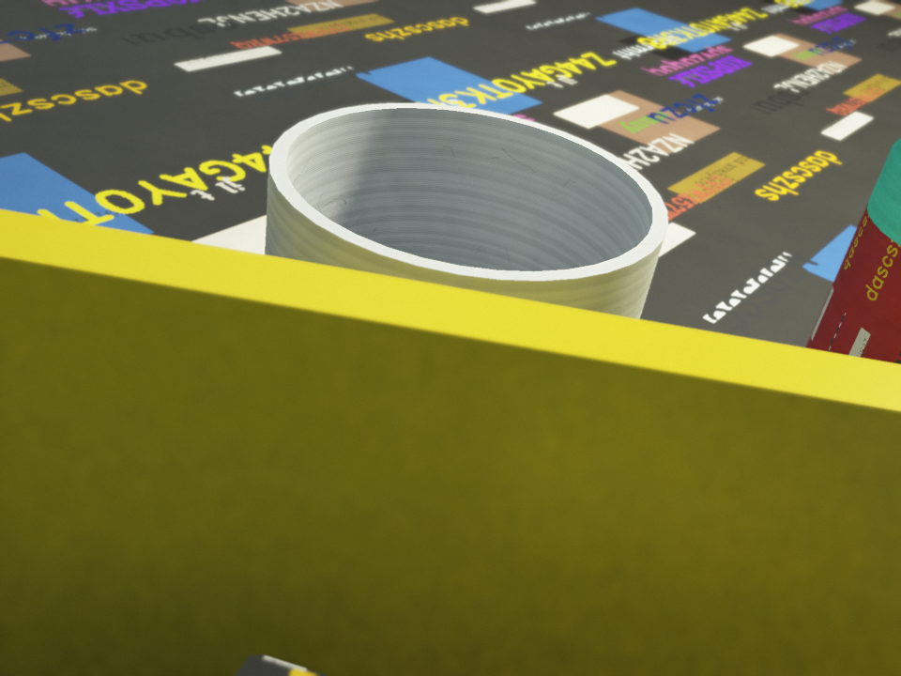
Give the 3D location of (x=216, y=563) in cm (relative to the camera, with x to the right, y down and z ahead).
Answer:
(-3.3, 3.2, 13.4)

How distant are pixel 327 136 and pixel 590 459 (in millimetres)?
113

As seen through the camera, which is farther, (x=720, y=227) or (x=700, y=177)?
(x=700, y=177)

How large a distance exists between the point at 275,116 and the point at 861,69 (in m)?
0.481

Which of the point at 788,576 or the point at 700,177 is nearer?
the point at 788,576

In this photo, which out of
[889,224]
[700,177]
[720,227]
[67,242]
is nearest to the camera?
[67,242]

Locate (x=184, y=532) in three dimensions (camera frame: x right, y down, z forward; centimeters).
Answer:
(-3.7, 2.7, 13.1)

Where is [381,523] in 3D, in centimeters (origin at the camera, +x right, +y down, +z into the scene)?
(-0.9, 2.5, 12.7)

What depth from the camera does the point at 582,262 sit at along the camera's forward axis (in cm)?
22.1

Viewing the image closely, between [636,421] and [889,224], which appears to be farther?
[889,224]

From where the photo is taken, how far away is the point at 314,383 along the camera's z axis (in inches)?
4.55

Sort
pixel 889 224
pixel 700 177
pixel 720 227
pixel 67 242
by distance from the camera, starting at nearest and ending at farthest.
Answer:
1. pixel 67 242
2. pixel 889 224
3. pixel 720 227
4. pixel 700 177

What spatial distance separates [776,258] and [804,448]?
328 millimetres

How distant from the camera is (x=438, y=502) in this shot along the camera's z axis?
0.124 m

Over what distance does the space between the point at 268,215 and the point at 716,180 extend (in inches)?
14.07

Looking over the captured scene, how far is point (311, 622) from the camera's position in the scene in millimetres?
139

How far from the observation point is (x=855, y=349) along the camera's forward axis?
23.6 centimetres

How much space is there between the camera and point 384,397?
116 millimetres

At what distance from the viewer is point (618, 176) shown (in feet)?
0.673

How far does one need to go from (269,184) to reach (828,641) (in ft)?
0.395

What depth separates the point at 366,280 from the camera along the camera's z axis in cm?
11.7

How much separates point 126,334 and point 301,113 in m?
0.386

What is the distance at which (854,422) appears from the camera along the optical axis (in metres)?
0.112
